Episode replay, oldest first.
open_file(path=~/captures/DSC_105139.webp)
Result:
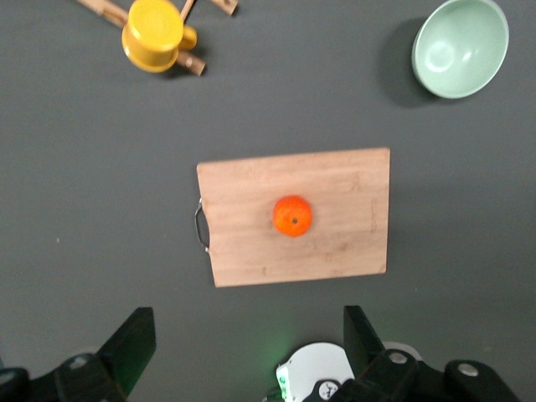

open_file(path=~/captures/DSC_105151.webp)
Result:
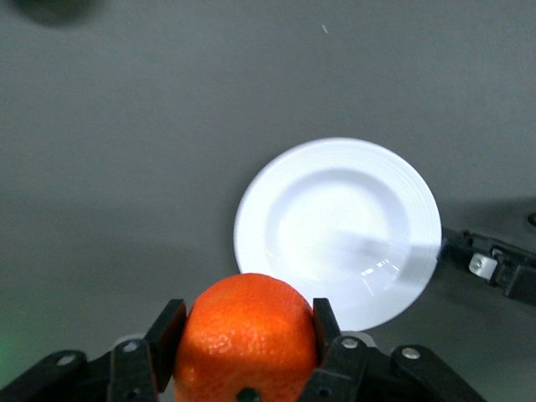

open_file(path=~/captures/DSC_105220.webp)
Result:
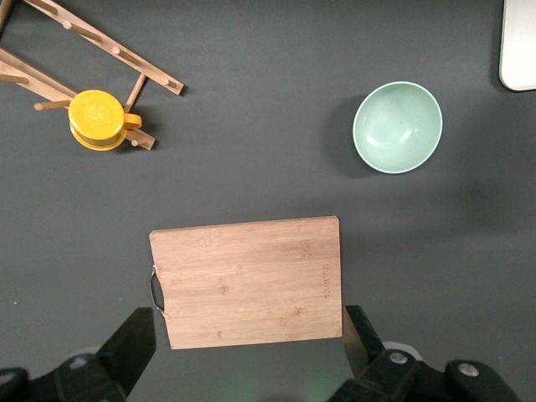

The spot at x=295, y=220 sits 56.1 centimeters from the camera.
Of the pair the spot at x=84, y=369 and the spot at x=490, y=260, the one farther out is the spot at x=490, y=260.
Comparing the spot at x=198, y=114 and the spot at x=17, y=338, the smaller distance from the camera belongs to the spot at x=198, y=114.
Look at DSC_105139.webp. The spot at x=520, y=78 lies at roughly 53.0 centimeters from the camera.
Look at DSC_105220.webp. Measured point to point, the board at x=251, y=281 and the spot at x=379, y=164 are 29.7 centimeters apart.
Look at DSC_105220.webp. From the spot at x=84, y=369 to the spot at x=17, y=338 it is 71.0 centimeters.
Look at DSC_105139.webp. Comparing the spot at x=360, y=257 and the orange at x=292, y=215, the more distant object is the spot at x=360, y=257.
